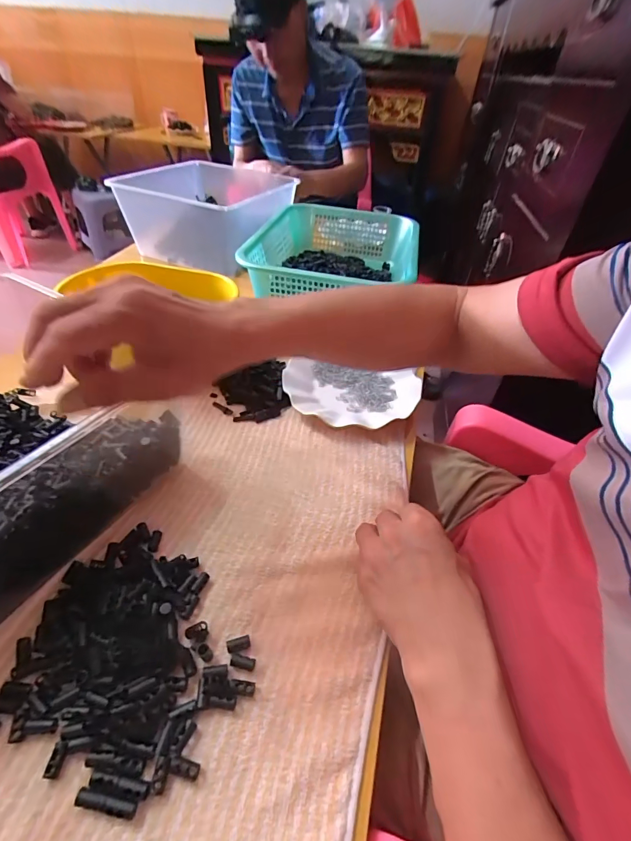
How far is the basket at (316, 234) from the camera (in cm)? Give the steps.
Endpoints: (235, 256), (418, 236)
Real span ~ 37.1 cm
Span in the image = sqrt((418 - 235)**2 + (256 - 236)**2) = 184 px
Focal length ~ 390 px
Depth = focal length * real span / span in the image = 390 * 37.1 / 184 = 78.6 cm
